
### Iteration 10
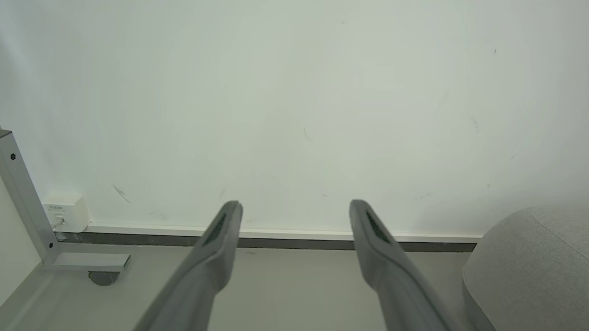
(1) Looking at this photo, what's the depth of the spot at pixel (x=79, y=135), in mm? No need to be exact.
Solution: Roughly 618 mm from the viewpoint.

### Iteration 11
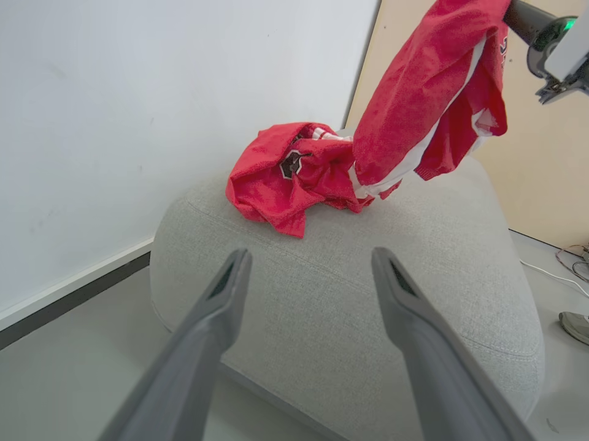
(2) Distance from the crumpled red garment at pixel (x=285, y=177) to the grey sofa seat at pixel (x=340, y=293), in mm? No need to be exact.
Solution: ~179 mm
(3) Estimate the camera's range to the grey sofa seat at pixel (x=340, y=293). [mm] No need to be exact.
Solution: Roughly 348 mm from the viewpoint.

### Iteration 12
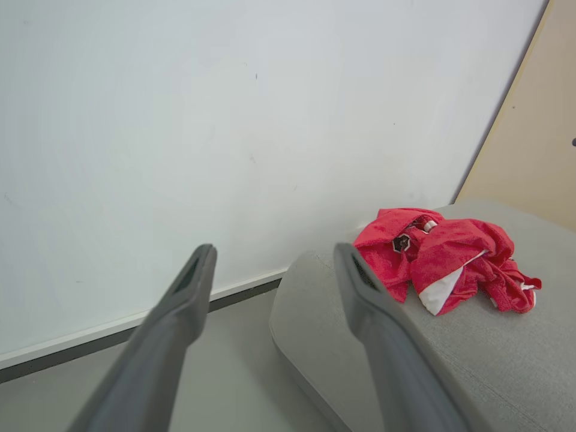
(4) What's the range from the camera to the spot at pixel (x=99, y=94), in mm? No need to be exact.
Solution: Around 422 mm.
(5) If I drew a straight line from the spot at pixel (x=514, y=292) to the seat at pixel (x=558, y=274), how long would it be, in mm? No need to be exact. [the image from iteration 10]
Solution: 88 mm
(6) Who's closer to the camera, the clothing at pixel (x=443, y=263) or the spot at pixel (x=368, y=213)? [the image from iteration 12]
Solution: It looks like the clothing at pixel (x=443, y=263) is nearer.
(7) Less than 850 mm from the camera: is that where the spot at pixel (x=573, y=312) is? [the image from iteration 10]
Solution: yes
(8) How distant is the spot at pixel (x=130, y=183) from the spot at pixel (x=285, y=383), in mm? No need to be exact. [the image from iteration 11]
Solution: roughly 493 mm
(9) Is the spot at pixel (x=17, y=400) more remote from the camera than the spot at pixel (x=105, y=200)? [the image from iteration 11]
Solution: no
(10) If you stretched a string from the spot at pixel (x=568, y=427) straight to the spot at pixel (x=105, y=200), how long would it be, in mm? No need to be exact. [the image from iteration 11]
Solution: Approximately 1083 mm.
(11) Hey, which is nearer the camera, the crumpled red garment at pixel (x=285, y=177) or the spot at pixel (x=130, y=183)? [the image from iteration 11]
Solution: The crumpled red garment at pixel (x=285, y=177), I think.
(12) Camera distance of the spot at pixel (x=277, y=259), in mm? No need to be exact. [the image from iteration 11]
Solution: Roughly 373 mm from the viewpoint.
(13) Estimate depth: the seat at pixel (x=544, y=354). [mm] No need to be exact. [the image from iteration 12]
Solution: I'd estimate 400 mm.
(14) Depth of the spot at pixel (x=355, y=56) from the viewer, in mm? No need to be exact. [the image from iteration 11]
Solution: Maybe 1390 mm.
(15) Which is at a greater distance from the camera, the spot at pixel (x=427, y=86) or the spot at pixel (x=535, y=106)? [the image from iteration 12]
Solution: The spot at pixel (x=535, y=106) is the farther one.
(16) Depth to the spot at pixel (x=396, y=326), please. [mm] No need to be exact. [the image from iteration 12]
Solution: Roughly 73 mm.
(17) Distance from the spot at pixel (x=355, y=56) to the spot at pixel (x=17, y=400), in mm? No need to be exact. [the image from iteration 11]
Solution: It's about 1575 mm.
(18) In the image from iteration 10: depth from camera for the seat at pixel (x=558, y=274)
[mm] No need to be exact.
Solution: Approximately 426 mm.
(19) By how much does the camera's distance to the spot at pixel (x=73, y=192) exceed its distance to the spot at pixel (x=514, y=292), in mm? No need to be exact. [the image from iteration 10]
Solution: Depth difference is 187 mm.
